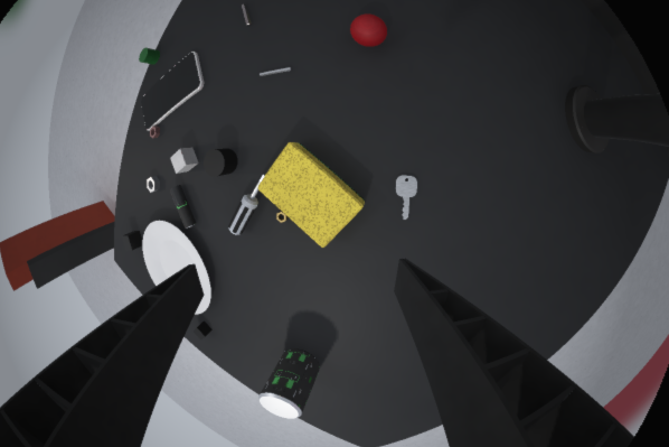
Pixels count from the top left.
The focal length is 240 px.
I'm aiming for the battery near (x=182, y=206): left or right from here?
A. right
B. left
B. left
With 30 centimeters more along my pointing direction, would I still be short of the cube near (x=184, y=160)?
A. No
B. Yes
A. No
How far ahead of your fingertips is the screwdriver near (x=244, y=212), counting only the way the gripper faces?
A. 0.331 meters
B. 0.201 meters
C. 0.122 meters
B. 0.201 meters
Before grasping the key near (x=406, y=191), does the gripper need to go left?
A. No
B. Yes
A. No
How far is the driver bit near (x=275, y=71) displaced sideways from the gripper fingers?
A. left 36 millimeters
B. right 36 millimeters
A. left 36 millimeters
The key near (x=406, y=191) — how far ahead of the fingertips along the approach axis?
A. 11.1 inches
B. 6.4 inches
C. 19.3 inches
B. 6.4 inches
